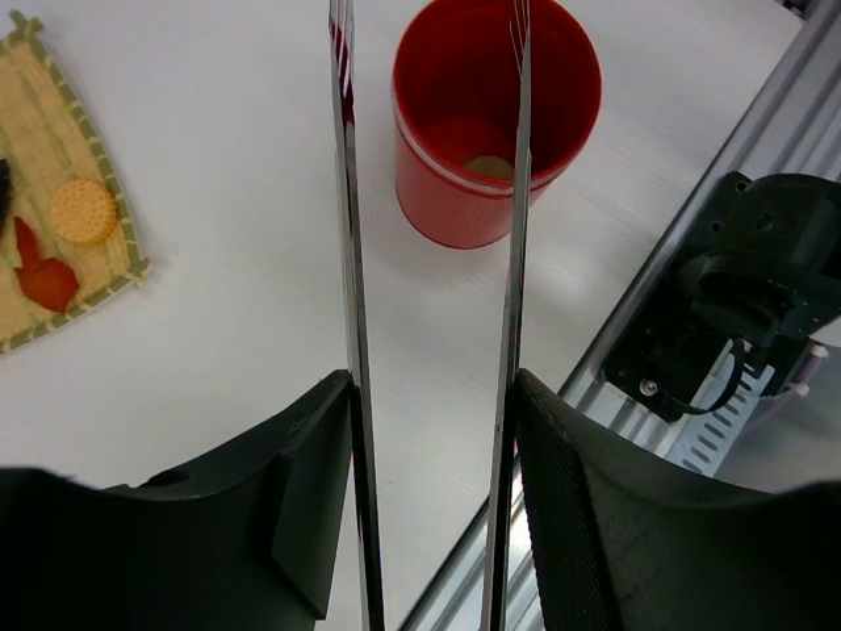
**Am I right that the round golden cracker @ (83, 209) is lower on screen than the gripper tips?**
no

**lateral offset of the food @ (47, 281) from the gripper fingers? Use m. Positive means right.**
-0.272

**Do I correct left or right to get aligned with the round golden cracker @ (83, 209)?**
left

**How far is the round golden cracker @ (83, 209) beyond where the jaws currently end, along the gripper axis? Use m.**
0.211

